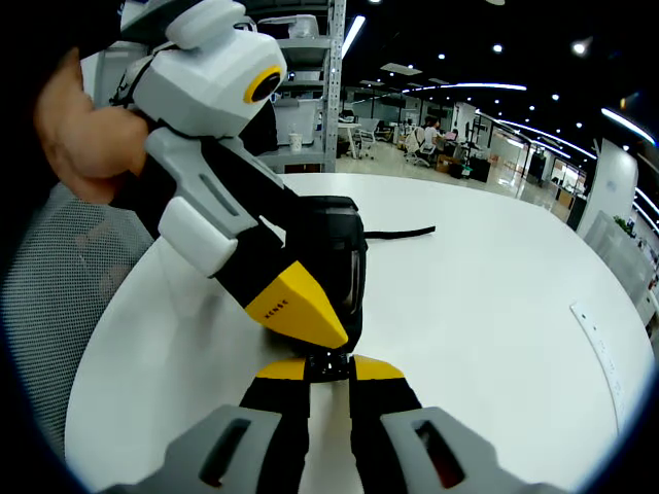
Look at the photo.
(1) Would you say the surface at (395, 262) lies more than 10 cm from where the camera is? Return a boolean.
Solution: true
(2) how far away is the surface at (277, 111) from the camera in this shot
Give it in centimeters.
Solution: That's 89.5 cm.
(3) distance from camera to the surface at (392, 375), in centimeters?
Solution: That's 8.1 cm.
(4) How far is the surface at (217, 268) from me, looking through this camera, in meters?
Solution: Close to 0.079 m.
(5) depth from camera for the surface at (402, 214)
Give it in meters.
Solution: I'd estimate 0.316 m.
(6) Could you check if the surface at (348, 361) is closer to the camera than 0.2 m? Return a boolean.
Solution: true
